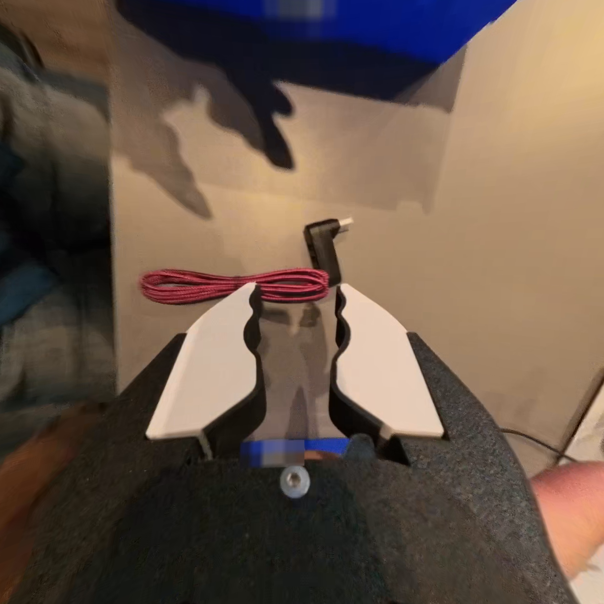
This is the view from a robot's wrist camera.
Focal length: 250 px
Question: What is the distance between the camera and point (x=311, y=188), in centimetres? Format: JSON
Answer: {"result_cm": 23.4}

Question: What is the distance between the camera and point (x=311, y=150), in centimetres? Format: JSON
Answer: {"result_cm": 22.8}

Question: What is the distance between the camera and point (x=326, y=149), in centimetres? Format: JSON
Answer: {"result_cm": 22.9}

